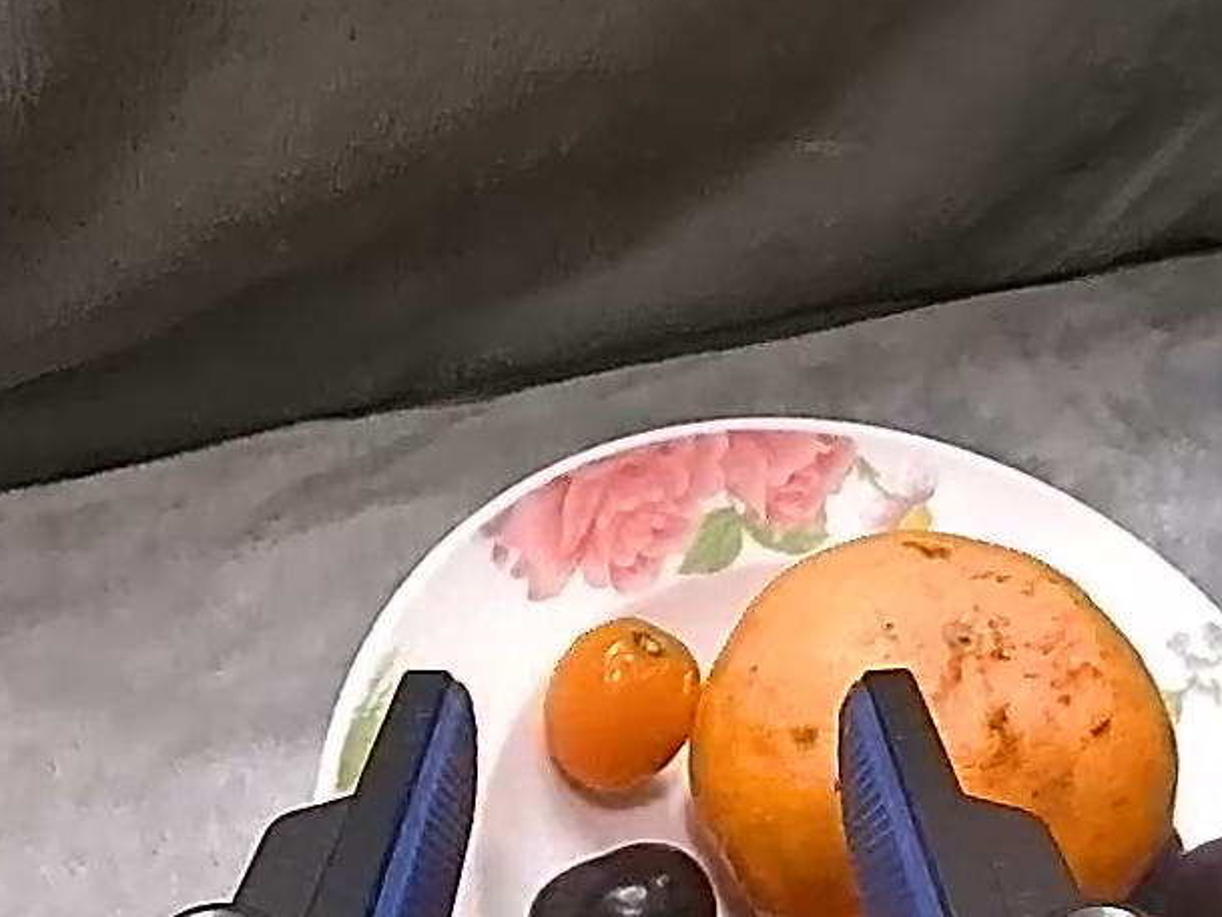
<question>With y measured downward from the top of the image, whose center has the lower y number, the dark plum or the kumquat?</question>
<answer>The kumquat</answer>
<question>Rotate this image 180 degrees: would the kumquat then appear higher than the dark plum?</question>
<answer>No</answer>
